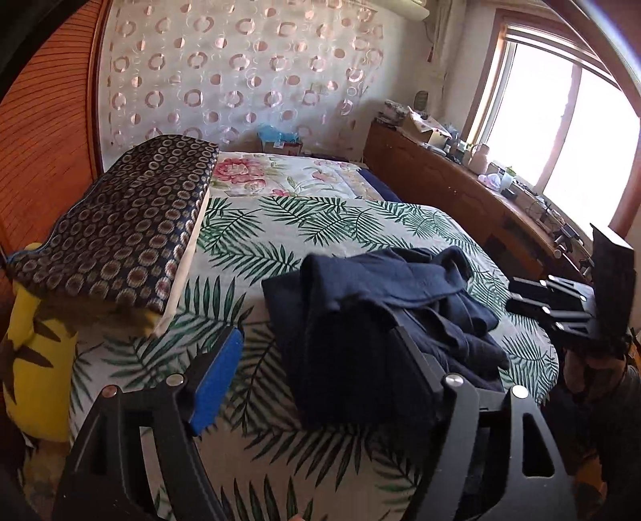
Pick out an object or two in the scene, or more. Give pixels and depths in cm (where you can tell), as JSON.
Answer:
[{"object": "patterned cushion", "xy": [120, 225], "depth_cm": 17.4}, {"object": "dark navy garment", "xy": [385, 305]}, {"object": "palm-leaf bedspread", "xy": [281, 241], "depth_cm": 31.8}]

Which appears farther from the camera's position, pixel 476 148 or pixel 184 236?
pixel 476 148

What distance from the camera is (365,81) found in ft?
5.385

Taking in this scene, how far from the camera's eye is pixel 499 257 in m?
1.160

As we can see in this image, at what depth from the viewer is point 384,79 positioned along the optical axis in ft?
5.457

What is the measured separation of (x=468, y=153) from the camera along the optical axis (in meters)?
1.449

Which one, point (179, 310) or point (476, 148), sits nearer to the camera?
point (179, 310)

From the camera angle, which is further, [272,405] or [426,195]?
[426,195]

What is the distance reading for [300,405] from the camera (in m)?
0.170

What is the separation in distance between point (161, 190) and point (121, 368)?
17.8 cm

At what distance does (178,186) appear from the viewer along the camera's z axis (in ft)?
0.742

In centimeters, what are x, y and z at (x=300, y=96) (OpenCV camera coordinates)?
(-10.7, -138.3, 163.8)

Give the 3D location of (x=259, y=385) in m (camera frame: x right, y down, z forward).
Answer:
(-0.044, 0.093, 0.181)

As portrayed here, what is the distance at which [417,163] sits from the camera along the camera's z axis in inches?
62.79

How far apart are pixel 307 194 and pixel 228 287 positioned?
837 millimetres

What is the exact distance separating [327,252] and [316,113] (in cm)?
192.7

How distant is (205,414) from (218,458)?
0.366 ft

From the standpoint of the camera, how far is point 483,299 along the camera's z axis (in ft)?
1.067
